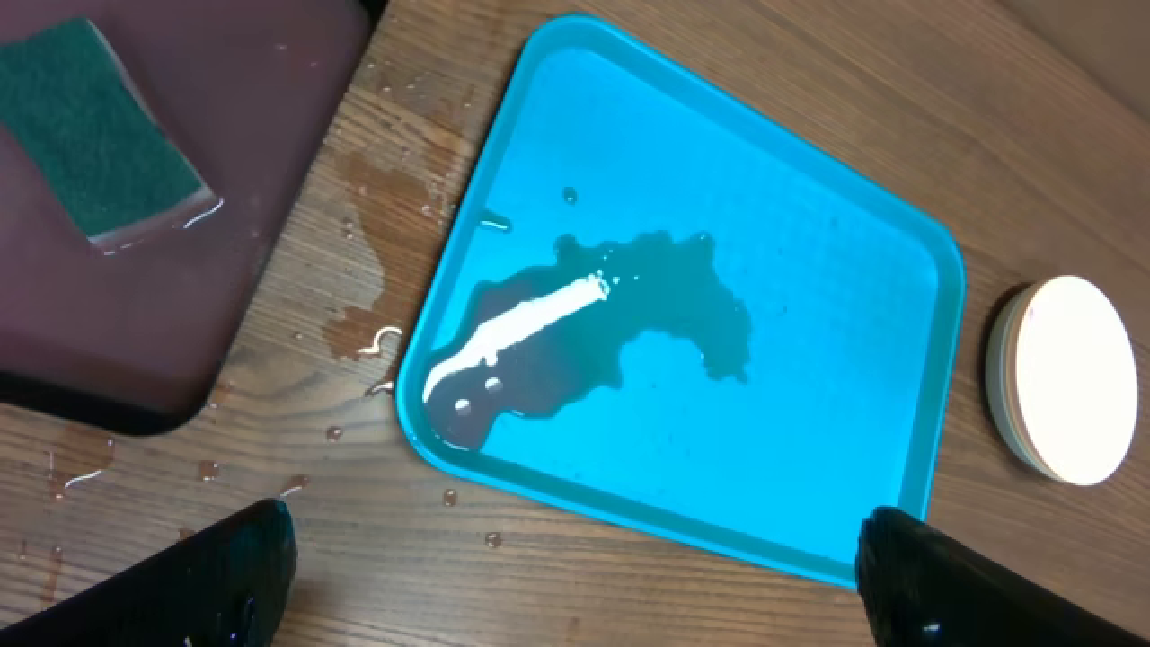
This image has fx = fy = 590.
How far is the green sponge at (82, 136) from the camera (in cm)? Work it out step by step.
Actual size ~ 5.0 cm
Opposite edges: (39, 166), (137, 99)
Size in pixels = sqrt((137 - 39)**2 + (166 - 99)**2) = 119 px
Distance = focal length * actual size / size in pixels = 590 * 5.0 / 119 = 24.8 cm
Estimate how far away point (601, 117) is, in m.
0.39
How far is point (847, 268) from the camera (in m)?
0.46
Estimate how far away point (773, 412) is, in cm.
42.5
